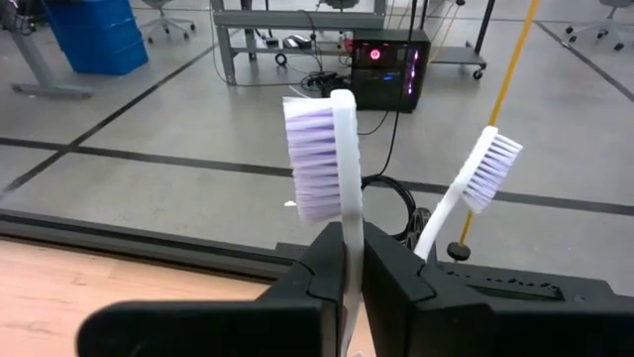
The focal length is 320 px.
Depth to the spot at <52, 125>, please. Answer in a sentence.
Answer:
The spot at <52, 125> lies at roughly 2.15 m from the camera.
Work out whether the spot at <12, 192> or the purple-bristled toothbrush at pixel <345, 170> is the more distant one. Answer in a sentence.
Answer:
Between the purple-bristled toothbrush at pixel <345, 170> and the spot at <12, 192>, the one that lies farther from the camera is the spot at <12, 192>.
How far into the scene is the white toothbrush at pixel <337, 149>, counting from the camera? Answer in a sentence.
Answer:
The z-distance from the camera to the white toothbrush at pixel <337, 149> is 0.08 m.
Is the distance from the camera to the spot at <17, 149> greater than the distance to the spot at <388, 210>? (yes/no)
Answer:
Yes
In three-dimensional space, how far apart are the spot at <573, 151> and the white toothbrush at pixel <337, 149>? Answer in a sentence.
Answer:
Measured point to point, the spot at <573, 151> and the white toothbrush at pixel <337, 149> are 2.26 m apart.
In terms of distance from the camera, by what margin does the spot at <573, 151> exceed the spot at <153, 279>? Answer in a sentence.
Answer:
The additional distance from the camera to the spot at <573, 151>, beyond the spot at <153, 279>, is 1.56 m.
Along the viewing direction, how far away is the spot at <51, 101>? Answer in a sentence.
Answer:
The spot at <51, 101> has a depth from the camera of 2.43 m.
